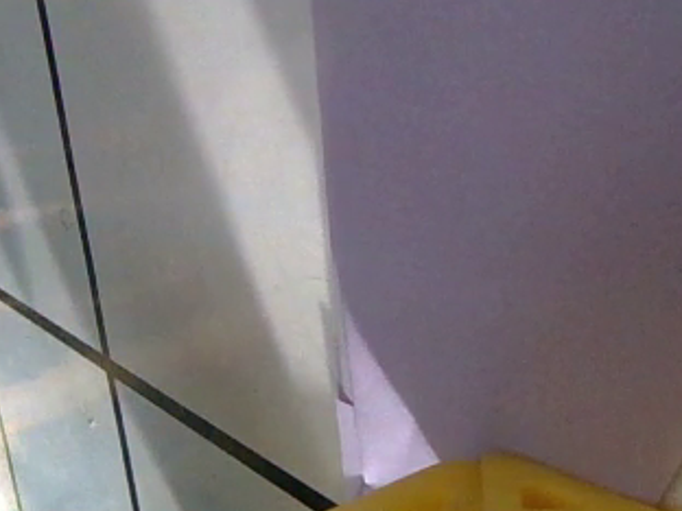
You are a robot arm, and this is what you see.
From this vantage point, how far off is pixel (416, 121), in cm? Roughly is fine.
9 cm
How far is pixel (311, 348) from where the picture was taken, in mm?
119 mm
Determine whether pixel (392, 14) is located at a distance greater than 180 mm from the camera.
nope
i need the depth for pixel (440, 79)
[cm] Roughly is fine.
8 cm
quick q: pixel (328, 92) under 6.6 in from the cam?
yep
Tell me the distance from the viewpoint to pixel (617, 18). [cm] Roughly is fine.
7 cm
